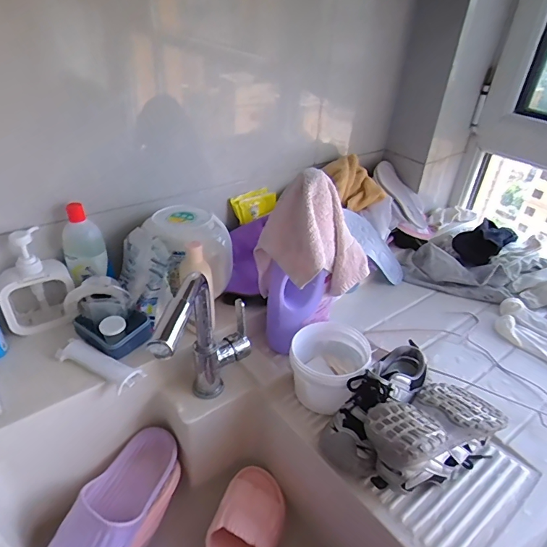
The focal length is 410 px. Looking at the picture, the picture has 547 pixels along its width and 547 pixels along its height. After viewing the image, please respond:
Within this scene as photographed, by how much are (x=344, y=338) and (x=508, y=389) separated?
11.46 inches

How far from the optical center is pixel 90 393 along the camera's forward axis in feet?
2.192

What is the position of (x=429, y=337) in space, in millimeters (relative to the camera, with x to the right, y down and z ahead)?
(305, 125, 810)

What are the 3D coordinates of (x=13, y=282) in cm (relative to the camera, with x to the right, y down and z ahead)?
(-41.2, 1.4, 65.6)

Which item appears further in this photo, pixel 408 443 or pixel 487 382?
pixel 487 382

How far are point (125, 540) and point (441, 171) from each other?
1.194 m

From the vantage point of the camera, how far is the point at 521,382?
732mm

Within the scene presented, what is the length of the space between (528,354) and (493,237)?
324 millimetres

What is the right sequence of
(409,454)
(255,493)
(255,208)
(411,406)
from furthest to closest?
(255,208) > (255,493) > (411,406) > (409,454)

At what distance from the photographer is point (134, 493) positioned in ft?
2.096

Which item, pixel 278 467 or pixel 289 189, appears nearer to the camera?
pixel 289 189

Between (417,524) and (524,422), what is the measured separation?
0.260 metres

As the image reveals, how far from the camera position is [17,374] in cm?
70.6

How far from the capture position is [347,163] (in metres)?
0.963

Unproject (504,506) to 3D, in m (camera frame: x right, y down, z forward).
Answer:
(0.310, 0.313, 0.555)

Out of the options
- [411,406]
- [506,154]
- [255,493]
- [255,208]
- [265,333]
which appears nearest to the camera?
[411,406]

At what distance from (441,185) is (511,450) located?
869mm

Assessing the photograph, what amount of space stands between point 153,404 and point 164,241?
278mm

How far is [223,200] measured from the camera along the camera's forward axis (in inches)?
34.77

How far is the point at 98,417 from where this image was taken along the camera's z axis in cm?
68.3

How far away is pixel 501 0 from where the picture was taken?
89.1 cm

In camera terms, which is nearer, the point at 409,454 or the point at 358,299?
the point at 409,454

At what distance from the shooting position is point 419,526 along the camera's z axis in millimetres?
529
